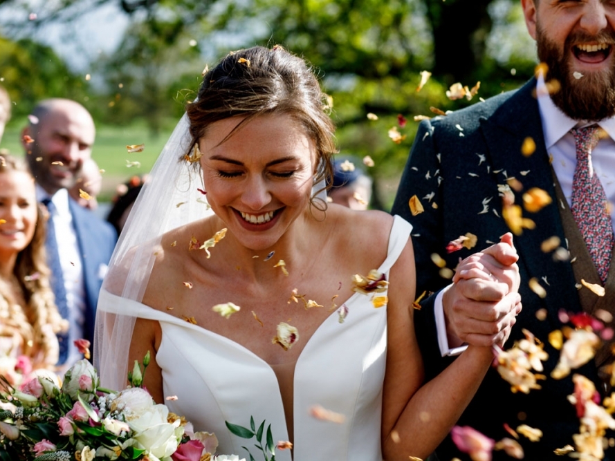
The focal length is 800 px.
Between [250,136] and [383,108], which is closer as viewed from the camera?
[250,136]

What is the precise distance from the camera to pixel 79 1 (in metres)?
9.67

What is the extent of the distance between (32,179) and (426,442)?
8.79 ft

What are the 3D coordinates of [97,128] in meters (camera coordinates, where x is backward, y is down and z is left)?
(-11.49, -1.46, 3.00)

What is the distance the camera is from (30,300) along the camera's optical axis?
166 inches

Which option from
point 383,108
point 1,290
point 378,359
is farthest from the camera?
point 383,108

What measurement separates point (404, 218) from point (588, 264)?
27.9 inches

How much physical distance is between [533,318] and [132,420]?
4.81 feet

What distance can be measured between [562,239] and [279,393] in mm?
1157

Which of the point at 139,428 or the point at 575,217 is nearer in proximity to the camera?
the point at 139,428

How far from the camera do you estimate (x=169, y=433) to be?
228cm

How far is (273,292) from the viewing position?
296cm

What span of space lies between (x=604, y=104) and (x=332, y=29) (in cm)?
716

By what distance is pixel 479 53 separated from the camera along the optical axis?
357 inches

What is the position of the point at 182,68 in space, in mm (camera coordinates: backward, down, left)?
(-9860, -1986, 1536)

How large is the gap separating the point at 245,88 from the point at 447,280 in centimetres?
109

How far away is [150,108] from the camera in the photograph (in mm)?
10688

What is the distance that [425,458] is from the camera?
2.91 meters

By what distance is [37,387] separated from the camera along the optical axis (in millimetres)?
2381

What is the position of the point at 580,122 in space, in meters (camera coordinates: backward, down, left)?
(-3.02, -0.41, -1.03)

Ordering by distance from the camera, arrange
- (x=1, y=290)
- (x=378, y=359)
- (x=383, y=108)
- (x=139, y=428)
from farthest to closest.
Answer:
(x=383, y=108) → (x=1, y=290) → (x=378, y=359) → (x=139, y=428)

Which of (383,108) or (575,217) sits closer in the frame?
(575,217)

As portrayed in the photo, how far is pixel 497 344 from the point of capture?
2.64 meters
